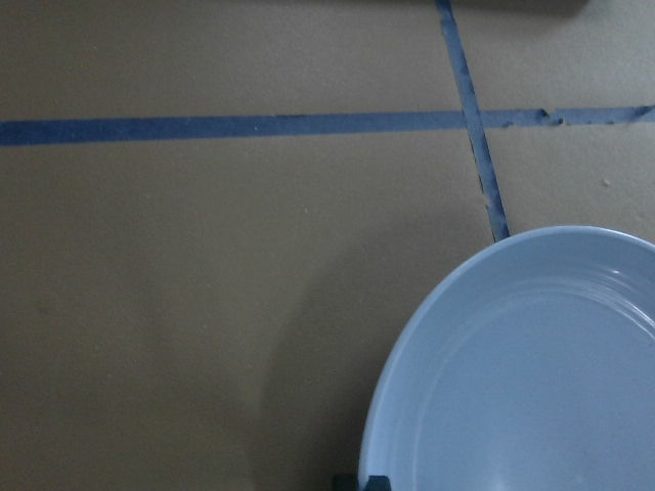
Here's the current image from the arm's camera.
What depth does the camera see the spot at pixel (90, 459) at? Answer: 16.0 cm
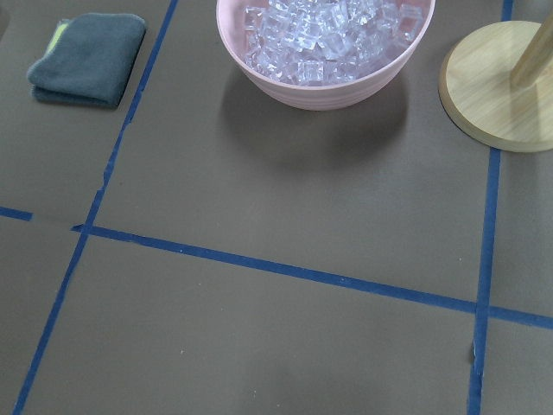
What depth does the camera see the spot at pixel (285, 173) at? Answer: 42.0 cm
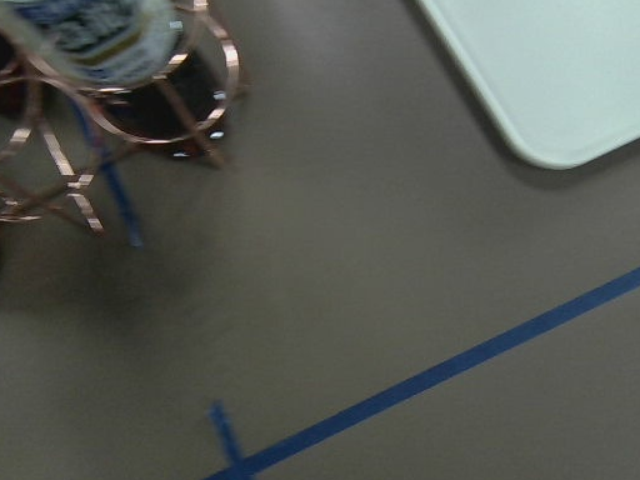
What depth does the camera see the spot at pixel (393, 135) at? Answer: 37.5 cm
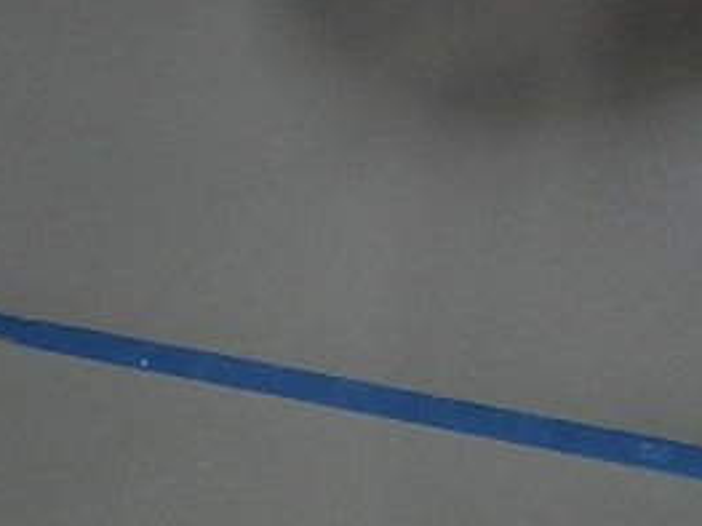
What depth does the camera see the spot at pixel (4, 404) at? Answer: 42.3 cm
